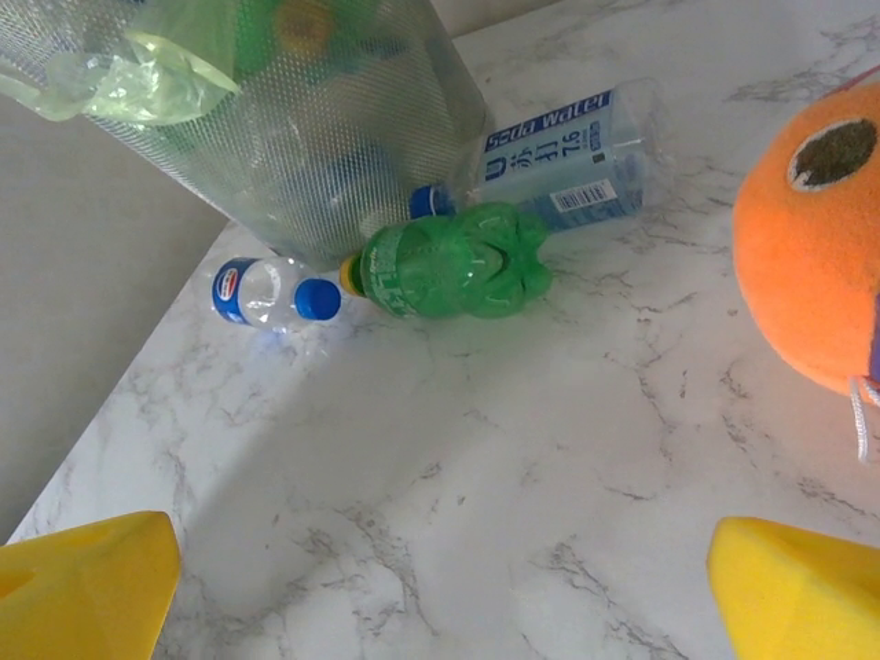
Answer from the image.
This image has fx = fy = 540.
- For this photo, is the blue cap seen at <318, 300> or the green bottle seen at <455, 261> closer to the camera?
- the green bottle
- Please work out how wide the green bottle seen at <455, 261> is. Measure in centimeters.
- 5.5 cm
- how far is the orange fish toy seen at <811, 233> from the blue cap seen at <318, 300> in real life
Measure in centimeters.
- 30.1 cm
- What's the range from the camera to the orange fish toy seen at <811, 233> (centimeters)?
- 14.9 cm
